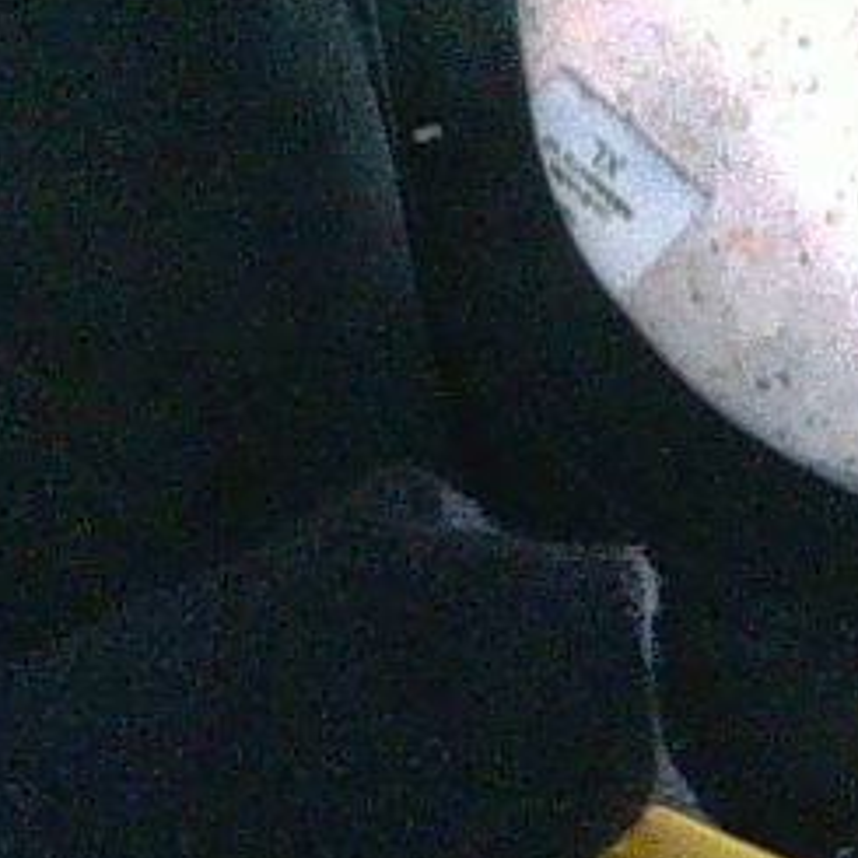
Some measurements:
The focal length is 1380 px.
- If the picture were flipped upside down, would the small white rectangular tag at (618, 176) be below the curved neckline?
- Yes.
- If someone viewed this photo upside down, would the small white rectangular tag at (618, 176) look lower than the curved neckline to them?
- Yes.
